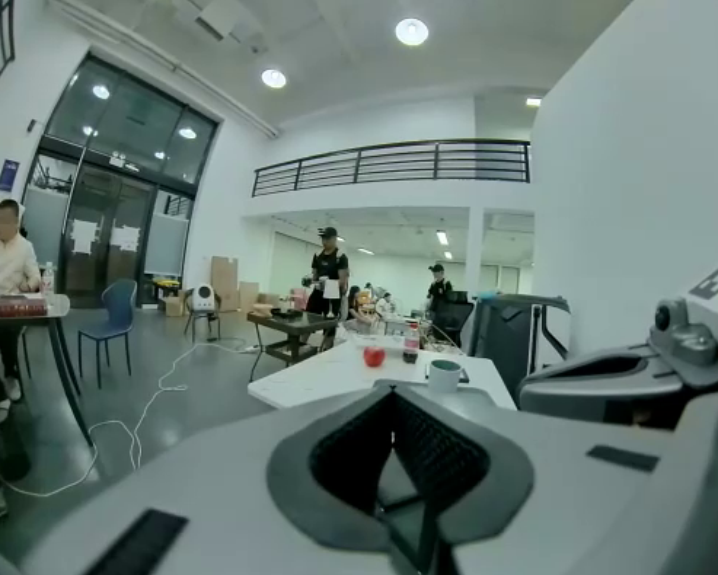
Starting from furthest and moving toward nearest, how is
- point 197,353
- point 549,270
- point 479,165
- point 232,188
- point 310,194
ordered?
point 232,188 → point 310,194 → point 479,165 → point 197,353 → point 549,270

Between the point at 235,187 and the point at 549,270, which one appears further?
the point at 235,187

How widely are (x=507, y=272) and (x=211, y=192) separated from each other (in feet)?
27.358

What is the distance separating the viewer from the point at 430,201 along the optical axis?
317.8 centimetres

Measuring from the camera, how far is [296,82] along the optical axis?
12.117 ft

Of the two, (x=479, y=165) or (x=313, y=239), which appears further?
(x=313, y=239)

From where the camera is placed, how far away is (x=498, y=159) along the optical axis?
2783 millimetres

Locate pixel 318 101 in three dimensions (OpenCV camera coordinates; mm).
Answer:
(-1065, -4259, 4148)

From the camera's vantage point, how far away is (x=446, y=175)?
126.31 inches

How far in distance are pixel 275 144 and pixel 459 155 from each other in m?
4.875

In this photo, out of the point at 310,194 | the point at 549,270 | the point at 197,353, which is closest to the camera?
the point at 549,270

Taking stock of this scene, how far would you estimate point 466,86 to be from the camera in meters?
2.851

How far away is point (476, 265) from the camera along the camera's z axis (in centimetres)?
285.6

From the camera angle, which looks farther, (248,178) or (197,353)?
(248,178)

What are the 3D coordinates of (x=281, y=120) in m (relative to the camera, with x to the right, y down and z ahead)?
(-2.176, -4.395, 4.915)

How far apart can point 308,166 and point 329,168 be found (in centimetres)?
61.2

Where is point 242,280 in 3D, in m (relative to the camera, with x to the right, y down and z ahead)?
(-3.145, -0.176, 5.714)

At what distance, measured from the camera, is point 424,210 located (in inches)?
136.25

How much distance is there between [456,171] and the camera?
3.120 metres

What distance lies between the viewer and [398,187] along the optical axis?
344.3cm

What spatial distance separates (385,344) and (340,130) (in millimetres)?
5099

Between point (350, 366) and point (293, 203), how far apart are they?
4.572 metres

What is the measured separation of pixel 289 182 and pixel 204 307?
11.072 ft
